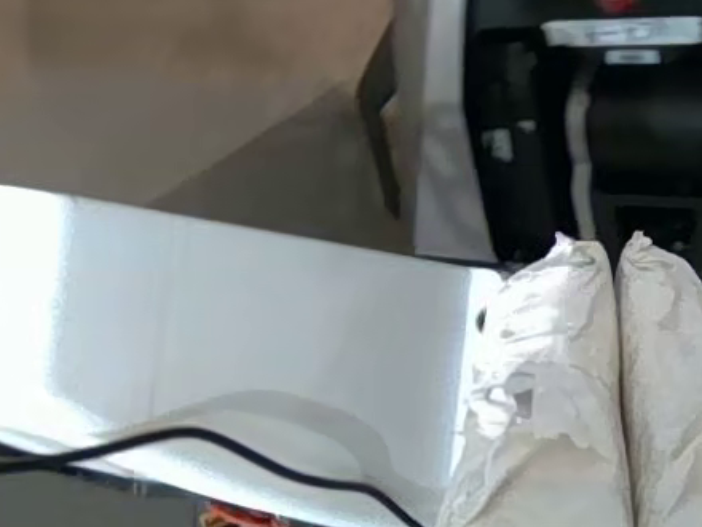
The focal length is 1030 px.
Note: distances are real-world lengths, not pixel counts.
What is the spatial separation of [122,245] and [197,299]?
3.5 centimetres

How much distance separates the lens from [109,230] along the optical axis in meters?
0.334

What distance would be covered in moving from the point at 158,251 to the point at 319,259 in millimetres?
71

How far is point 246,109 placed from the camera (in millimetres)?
1331

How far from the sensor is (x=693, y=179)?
890 mm

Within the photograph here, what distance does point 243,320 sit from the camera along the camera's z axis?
378 millimetres

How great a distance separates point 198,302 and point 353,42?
97.1cm

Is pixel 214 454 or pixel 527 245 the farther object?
pixel 527 245

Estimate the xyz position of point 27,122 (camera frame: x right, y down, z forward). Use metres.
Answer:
(-0.416, -0.181, 1.464)

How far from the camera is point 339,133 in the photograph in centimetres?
131.2

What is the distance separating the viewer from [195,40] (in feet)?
4.742

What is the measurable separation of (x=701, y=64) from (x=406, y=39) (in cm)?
26.0

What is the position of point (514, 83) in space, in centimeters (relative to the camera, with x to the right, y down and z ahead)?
(14.4, -15.6, 91.2)

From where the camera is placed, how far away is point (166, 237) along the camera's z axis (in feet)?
1.152

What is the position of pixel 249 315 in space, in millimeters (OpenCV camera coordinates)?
(-35, 19, 379)

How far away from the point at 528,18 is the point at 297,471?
1.836 feet

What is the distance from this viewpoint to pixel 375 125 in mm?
1038

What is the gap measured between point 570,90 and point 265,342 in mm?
595

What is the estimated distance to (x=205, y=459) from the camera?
372 millimetres
